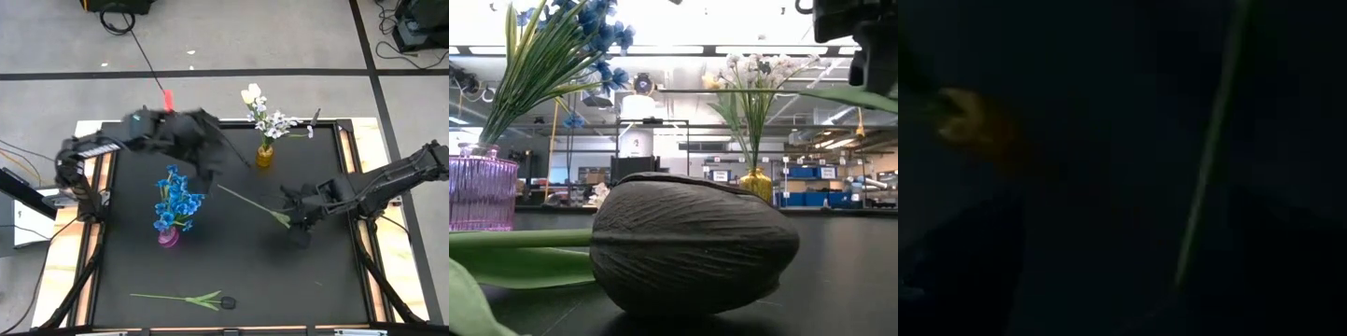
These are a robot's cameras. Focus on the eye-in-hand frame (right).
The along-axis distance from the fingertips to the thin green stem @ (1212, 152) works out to 29.5 cm.
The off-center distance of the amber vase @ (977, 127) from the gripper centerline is 11.6 cm to the left.
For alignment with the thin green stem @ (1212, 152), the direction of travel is right.
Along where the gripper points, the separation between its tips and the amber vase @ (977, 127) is 28.4 cm.
